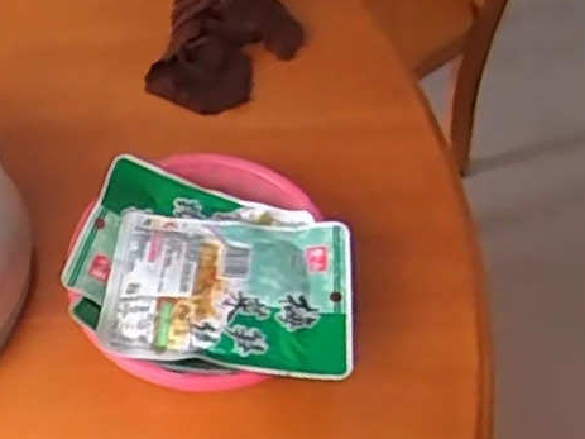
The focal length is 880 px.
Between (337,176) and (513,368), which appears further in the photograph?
(513,368)

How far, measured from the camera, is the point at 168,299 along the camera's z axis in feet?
1.80

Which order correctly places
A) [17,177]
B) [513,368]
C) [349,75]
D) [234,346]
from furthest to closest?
[513,368], [349,75], [17,177], [234,346]

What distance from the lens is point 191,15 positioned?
2.399ft

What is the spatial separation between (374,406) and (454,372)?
0.06 metres

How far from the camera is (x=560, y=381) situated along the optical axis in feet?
5.62

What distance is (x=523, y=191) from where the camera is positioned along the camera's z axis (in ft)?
5.41

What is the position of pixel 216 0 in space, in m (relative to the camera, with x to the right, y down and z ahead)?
(-0.063, -0.184, 0.731)

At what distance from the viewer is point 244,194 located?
0.62 meters

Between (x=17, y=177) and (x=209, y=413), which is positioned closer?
(x=209, y=413)

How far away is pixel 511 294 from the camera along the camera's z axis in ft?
5.43

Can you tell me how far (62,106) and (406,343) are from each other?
330 millimetres

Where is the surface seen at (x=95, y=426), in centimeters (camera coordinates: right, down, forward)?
(-12.4, 12.9, 55.7)

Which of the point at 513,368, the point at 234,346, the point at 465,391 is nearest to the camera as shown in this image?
the point at 234,346

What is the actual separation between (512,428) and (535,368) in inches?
4.71

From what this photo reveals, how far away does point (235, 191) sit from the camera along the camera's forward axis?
623mm

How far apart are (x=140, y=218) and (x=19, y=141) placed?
16.7 centimetres

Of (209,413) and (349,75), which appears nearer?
(209,413)

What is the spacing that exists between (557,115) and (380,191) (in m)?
1.11

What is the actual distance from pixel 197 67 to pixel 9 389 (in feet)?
1.00

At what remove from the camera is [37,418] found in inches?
21.75

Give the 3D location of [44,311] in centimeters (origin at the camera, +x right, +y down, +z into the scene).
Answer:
(-16.9, 6.3, 59.8)

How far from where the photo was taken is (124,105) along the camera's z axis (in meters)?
0.71
